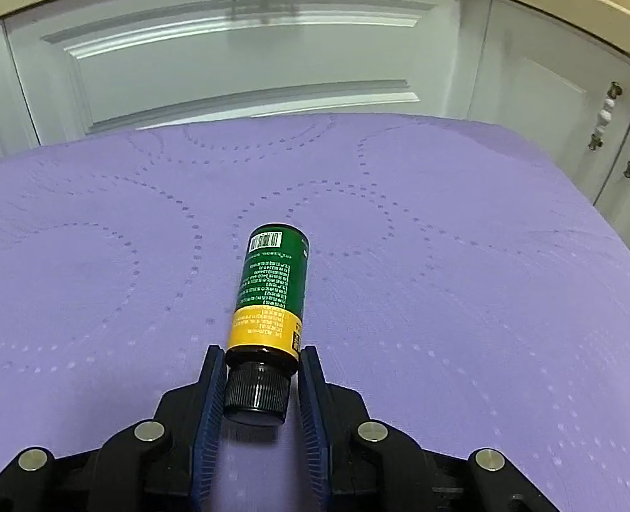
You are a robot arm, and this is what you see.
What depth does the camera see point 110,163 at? Approx. 241 mm
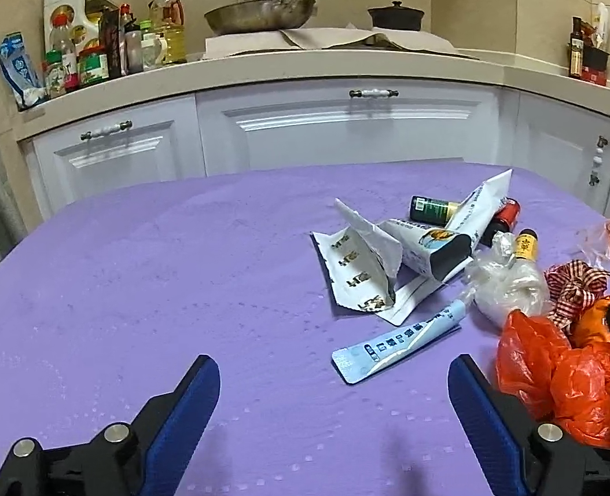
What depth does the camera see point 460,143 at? Approx. 894 mm
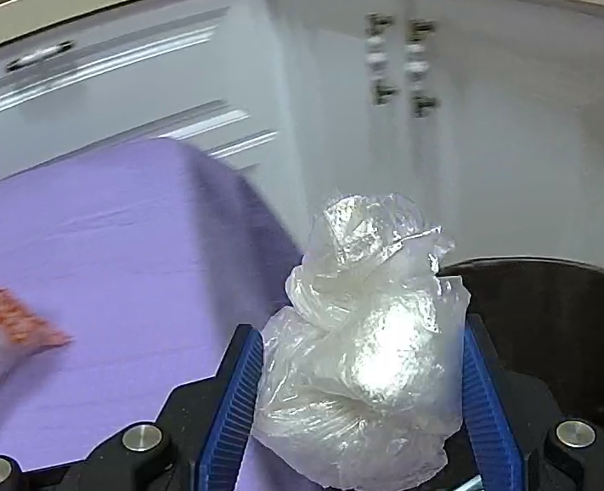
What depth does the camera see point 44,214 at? Approx. 416 mm
